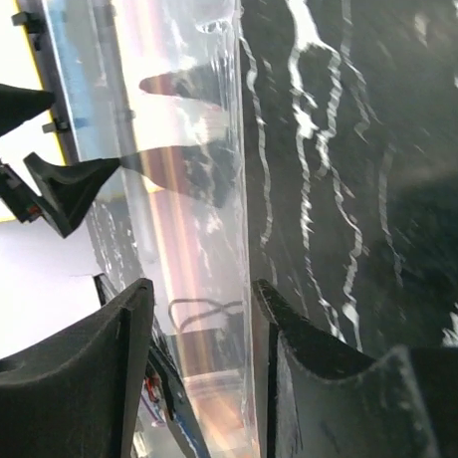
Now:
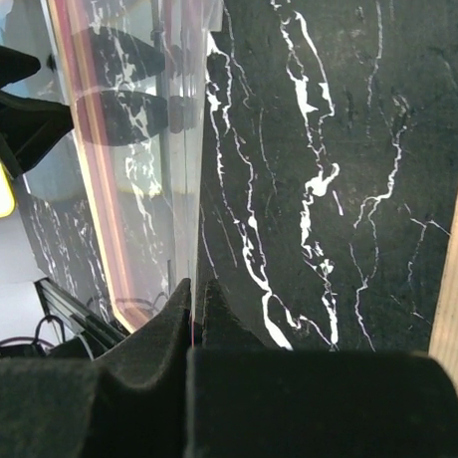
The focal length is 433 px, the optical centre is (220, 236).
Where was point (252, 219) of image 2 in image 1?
[351, 309]
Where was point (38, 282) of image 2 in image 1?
[97, 276]
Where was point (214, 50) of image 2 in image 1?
[314, 41]
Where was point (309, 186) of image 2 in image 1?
out of view
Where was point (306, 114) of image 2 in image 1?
out of view
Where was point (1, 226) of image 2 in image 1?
hidden
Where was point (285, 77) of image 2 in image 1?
[451, 97]
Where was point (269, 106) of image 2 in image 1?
[407, 144]
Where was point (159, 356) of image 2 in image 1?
on the gripper
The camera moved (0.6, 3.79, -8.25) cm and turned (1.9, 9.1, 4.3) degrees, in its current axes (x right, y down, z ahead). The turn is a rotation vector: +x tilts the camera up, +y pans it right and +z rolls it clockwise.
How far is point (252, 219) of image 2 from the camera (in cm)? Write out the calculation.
In image 1: (351, 309)
Lens distortion: small
Corrected for the turn = (351, 309) rotated by (-1.9, -9.1, -4.3) degrees = (285, 314)
Shift in y = 314 − 219 = 95 px
Pixels from centre = 314 − 236 = 78 px
Depth = (focal length × move down − pixels from centre × move ahead) ÷ shift = (433 × 3.79 − 78 × (-8.25)) ÷ 95 = (1641.07 − (-643.5)) ÷ 95 = 2284.57 ÷ 95 = 24.0 cm
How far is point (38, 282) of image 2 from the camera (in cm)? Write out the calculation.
In image 1: (97, 276)
Lens distortion: small
Corrected for the turn = (97, 276) rotated by (-1.9, -9.1, -4.3) degrees = (22, 306)
Shift in y = 306 − 282 = 24 px
Pixels from centre = 306 − 236 = 70 px
Depth = (focal length × move down − pixels from centre × move ahead) ÷ shift = (433 × 3.79 − 70 × (-8.25)) ÷ 24 = (1641.07 − (-577.5)) ÷ 24 = 2218.57 ÷ 24 = 92.4 cm
